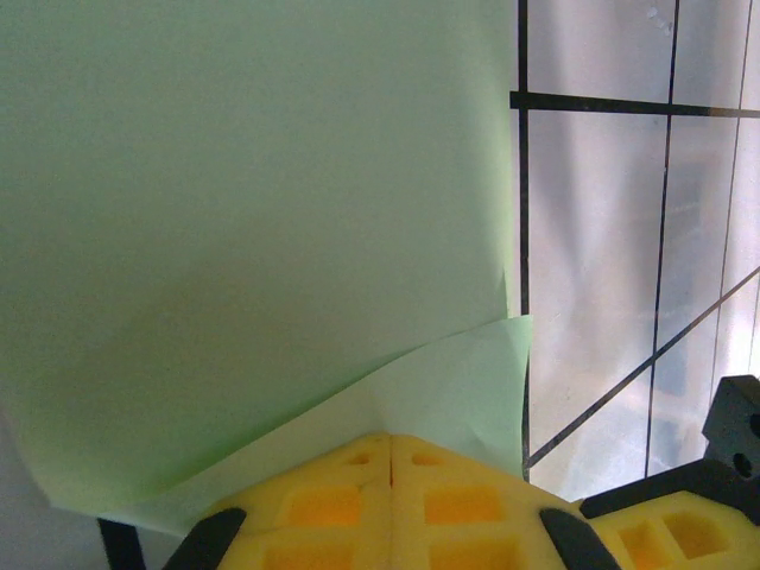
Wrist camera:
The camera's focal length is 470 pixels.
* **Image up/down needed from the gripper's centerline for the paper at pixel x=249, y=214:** up
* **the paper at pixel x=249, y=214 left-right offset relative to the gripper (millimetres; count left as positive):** 20
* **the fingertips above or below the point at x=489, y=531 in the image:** above
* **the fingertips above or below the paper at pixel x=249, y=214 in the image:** below
